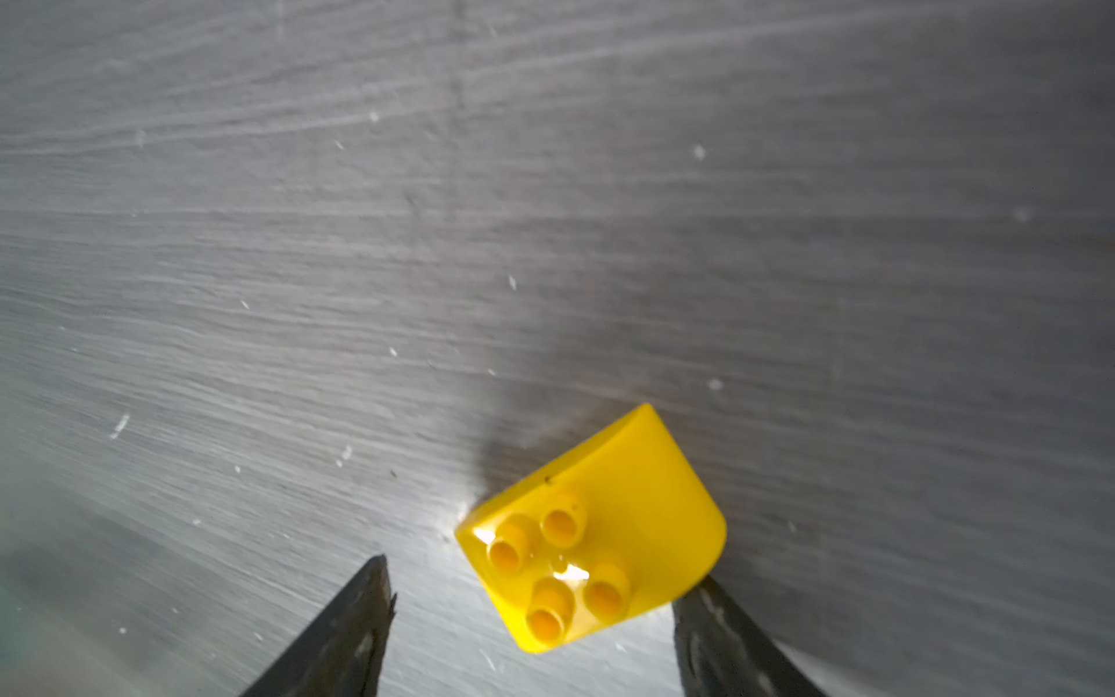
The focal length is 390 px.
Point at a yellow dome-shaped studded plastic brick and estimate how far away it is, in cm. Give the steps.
Pixel: (594, 543)
Endpoints: (494, 604), (697, 478)
Span in pixels = √((697 − 494)² + (604 − 478)²) = 239 px
Real span ≈ 5.4 cm
Distance = focal length × real span / span in pixels = 390 × 5.4 / 239 = 8.8 cm
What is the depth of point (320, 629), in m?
0.070
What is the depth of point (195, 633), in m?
0.184
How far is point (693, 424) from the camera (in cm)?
9.0
